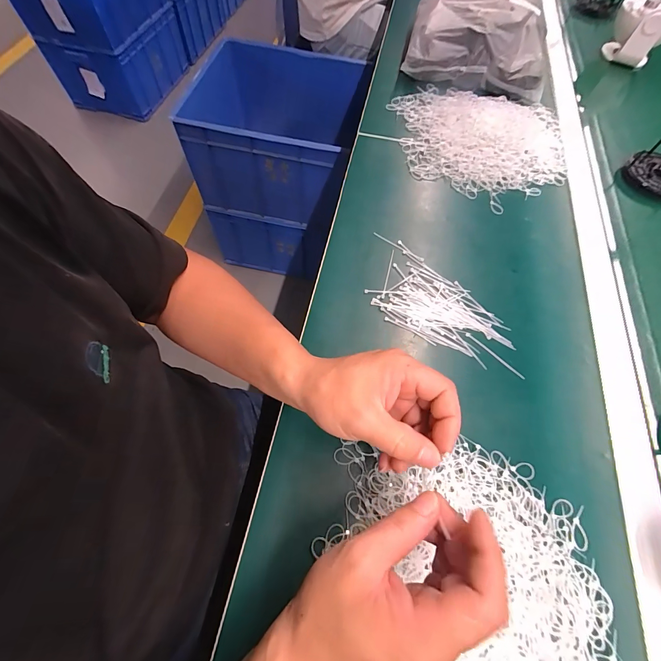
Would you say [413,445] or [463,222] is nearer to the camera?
[413,445]

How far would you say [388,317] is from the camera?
0.40m

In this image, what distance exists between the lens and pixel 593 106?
29.68 inches

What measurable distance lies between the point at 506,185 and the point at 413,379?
42.9 cm

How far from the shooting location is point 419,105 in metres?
0.59

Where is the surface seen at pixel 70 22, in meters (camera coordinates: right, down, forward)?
(-1.024, -1.214, 1.314)

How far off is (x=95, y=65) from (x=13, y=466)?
194.6cm

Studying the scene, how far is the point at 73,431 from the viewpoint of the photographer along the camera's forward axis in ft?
0.67

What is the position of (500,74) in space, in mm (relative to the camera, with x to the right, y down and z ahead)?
(305, -459, 597)

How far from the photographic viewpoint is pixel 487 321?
0.40 meters

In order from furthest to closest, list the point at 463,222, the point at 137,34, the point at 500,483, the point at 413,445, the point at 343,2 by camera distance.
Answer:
the point at 137,34 → the point at 343,2 → the point at 463,222 → the point at 500,483 → the point at 413,445

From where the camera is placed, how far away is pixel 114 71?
4.719ft

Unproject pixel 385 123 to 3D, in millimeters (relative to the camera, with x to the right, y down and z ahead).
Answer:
(95, -359, 578)

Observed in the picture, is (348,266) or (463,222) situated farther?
(463,222)

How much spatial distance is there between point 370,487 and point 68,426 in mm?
245

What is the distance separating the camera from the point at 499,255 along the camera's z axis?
1.484ft

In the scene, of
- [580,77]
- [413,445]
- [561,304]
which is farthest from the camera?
[580,77]

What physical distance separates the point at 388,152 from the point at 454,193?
12.9 cm

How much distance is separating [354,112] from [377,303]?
940 mm

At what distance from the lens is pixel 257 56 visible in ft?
3.33

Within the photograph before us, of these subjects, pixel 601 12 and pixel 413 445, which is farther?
pixel 601 12

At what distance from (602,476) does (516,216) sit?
0.35m

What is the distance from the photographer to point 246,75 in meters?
1.07
